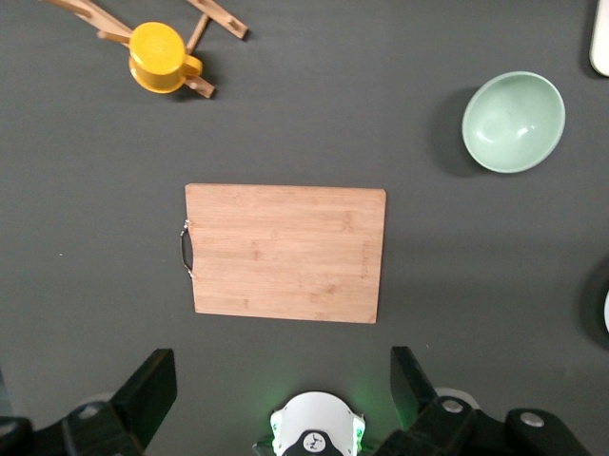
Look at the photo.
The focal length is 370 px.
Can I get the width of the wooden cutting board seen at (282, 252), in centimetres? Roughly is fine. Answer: 33 cm.
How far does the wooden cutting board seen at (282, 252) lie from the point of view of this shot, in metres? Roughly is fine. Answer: 0.63 m.
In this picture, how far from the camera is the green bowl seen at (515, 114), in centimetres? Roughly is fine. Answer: 54 cm.
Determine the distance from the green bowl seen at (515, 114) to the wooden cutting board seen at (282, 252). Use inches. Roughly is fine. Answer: 17 in.
